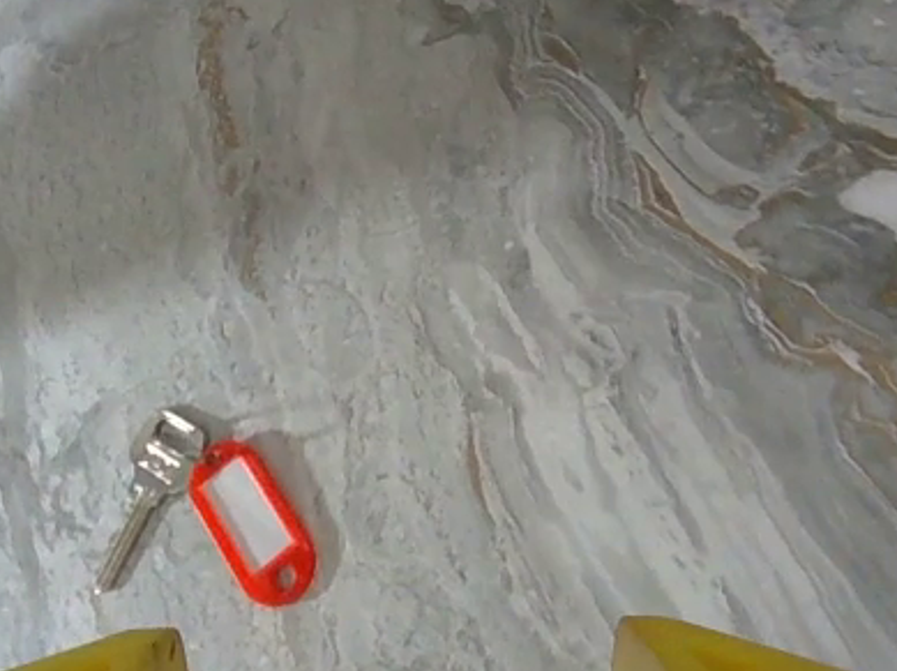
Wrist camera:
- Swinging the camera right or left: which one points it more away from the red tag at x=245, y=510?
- Right.
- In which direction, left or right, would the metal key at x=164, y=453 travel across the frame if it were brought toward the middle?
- Right.
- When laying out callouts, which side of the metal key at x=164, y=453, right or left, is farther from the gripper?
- Left.
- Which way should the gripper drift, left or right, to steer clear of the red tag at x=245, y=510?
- Right.
